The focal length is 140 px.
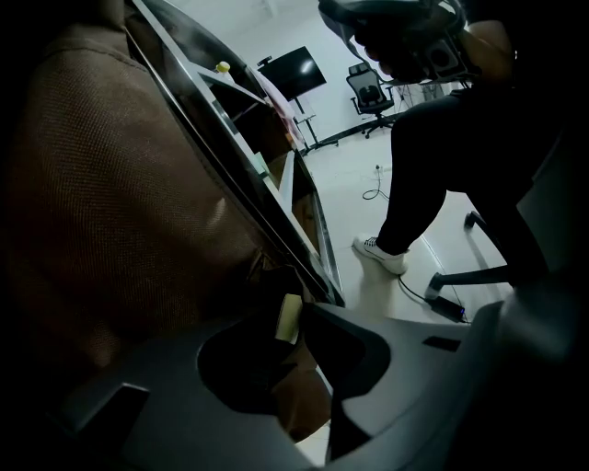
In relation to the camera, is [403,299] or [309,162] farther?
[309,162]

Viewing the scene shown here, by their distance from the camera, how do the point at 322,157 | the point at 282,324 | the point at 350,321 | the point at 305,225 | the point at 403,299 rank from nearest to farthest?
the point at 350,321 < the point at 282,324 < the point at 403,299 < the point at 305,225 < the point at 322,157

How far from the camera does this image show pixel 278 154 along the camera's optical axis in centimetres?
77.9

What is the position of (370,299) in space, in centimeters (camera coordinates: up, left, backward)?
(-28.5, -33.4, -52.5)

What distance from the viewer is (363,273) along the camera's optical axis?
0.619m

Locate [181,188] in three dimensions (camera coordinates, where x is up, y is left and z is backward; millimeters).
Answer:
(27, 66, -68)

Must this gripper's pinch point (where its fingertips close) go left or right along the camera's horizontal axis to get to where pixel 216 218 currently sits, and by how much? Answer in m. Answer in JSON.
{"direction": "left", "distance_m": 0.065}

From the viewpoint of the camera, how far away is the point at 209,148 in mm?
104

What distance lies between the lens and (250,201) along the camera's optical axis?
14.8 cm

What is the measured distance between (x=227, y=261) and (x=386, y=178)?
137.9 centimetres

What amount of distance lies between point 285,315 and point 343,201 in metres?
1.118

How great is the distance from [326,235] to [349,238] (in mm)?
252

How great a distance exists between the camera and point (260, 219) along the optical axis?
159 mm

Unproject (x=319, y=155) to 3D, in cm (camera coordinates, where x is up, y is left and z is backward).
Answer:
(138.9, -46.4, -222.0)

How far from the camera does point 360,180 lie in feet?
3.873

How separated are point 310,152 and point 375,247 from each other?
8.882 feet

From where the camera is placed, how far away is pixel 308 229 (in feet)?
2.324

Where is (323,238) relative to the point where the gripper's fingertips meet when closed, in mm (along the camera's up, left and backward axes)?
(32, -128, -508)

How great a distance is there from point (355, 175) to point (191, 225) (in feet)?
4.950

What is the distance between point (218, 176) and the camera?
0.114 metres

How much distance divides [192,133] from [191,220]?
84 millimetres

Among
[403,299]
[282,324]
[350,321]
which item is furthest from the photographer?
[403,299]

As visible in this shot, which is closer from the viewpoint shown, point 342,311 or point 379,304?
point 342,311

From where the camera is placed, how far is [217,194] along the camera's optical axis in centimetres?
10.0

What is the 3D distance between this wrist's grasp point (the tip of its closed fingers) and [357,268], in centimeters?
63.8

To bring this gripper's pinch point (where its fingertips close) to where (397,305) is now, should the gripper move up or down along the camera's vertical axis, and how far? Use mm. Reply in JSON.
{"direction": "down", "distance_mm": 241}
